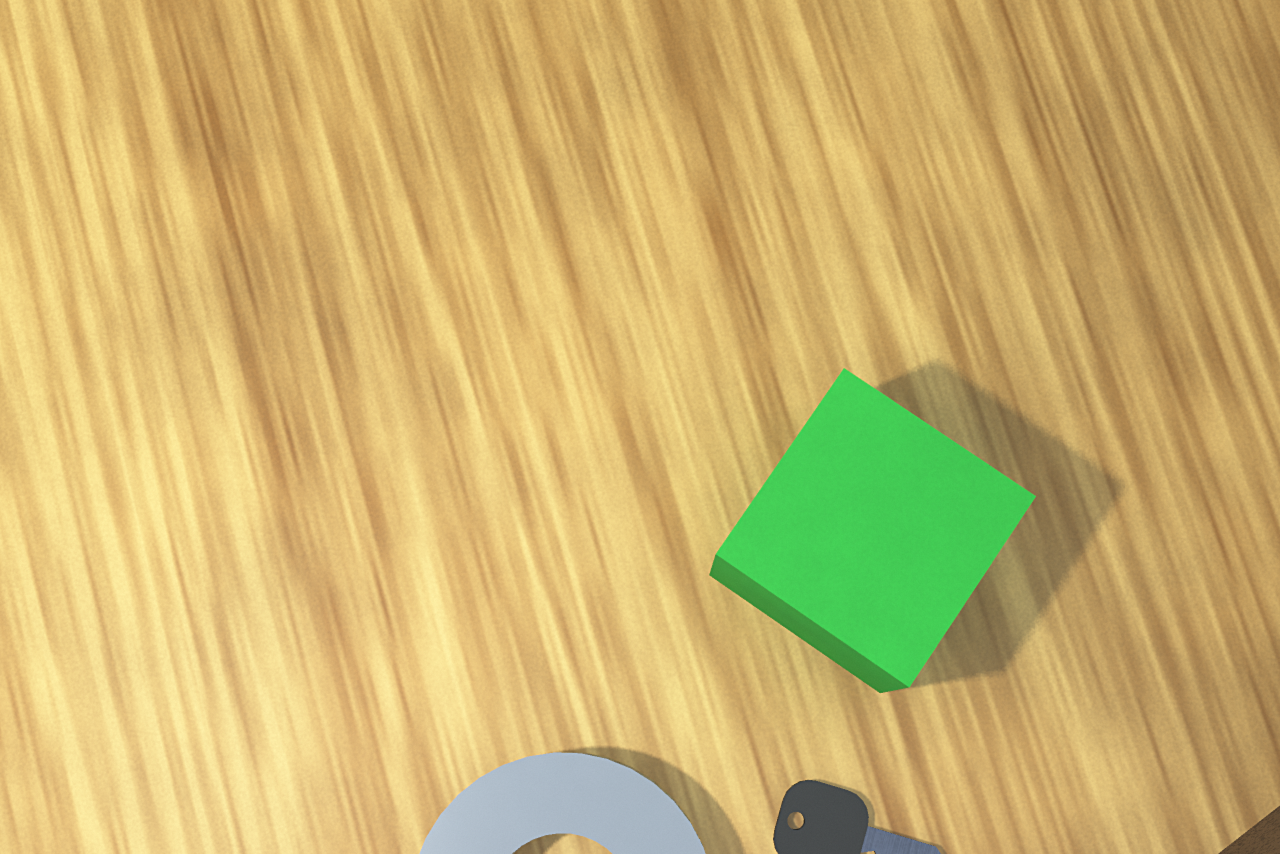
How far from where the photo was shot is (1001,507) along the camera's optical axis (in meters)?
0.361

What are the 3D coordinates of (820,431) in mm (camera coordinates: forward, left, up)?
(364, -38, -1)

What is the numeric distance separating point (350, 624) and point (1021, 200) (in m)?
0.190

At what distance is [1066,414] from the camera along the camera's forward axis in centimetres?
41.3

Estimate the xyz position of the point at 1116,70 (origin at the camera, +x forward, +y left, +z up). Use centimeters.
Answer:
(42.8, -11.7, 8.8)

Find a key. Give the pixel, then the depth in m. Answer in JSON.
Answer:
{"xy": [835, 825], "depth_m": 0.394}

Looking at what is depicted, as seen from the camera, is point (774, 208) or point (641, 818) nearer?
point (641, 818)

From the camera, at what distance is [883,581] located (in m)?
0.359

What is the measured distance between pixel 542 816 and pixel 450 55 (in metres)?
0.186

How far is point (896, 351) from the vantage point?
416mm

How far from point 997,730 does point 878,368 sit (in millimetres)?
89

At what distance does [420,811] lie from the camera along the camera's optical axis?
39.9cm

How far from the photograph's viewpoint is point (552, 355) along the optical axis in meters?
0.417

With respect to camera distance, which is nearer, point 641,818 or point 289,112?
point 641,818

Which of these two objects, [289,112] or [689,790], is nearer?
[689,790]

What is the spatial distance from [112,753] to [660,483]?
141mm

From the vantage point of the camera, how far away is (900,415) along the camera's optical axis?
365mm

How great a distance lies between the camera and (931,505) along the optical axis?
0.361 metres
